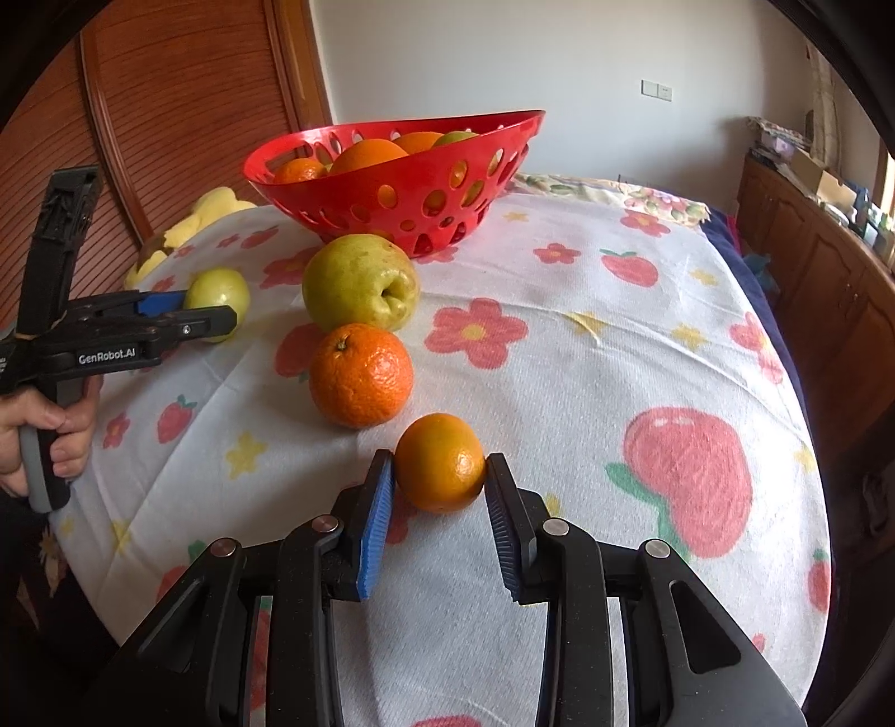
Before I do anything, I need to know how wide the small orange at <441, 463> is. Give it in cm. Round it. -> Around 3cm
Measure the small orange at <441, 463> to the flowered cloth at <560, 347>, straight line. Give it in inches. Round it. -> Around 4in
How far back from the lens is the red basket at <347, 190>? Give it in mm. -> Around 166mm
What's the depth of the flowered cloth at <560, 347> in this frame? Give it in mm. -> Around 178mm
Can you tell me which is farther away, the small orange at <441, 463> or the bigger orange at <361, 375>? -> The bigger orange
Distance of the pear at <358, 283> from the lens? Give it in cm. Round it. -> Around 15cm
